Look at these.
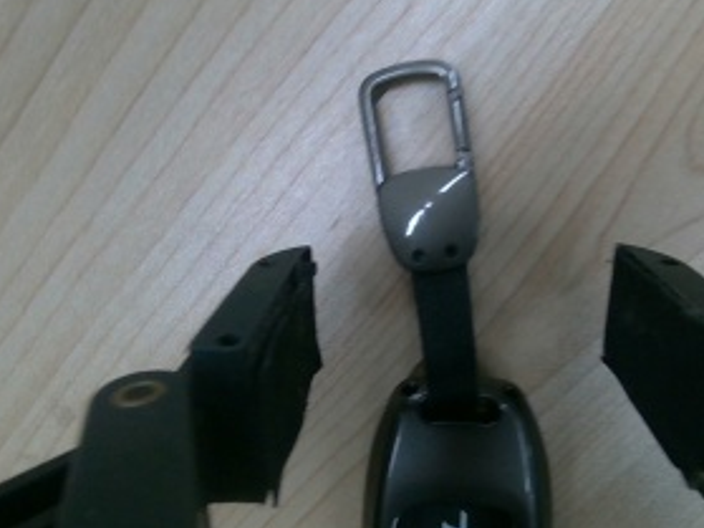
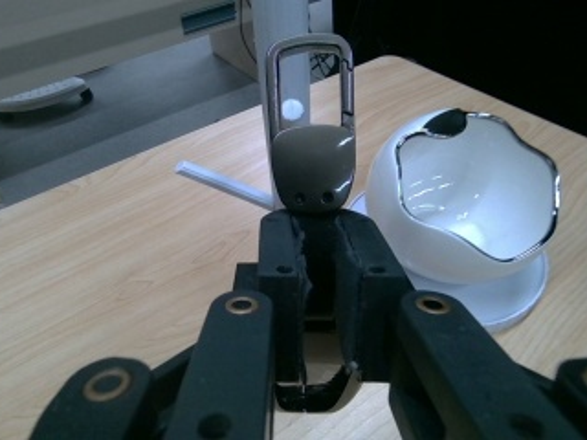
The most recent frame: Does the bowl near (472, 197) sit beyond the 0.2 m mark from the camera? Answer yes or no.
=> Yes
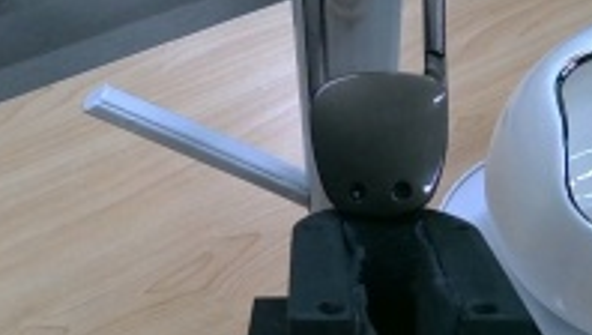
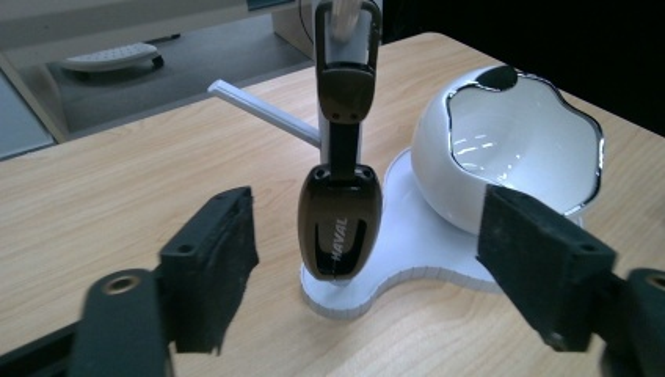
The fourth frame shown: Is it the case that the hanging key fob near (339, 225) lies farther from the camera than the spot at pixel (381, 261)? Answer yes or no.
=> No
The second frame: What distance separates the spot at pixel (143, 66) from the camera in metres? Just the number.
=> 2.00
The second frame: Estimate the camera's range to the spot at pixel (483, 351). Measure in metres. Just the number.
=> 0.06
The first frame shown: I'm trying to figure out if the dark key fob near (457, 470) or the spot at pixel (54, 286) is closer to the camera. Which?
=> dark key fob near (457, 470)
